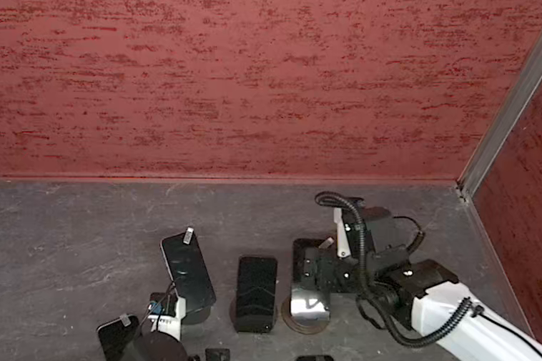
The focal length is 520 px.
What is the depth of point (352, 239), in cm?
68.8
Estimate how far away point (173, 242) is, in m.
0.962
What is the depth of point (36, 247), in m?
1.109
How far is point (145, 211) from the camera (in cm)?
118.0
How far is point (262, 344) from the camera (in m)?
0.973
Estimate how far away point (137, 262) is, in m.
1.086
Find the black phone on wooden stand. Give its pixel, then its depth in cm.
(256, 276), 95.1 cm
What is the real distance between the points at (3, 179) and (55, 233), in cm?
23.8
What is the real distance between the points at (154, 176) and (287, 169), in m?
0.325
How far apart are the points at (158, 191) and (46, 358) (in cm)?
46.1
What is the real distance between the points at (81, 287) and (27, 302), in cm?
10.8
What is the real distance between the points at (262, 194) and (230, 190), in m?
0.076
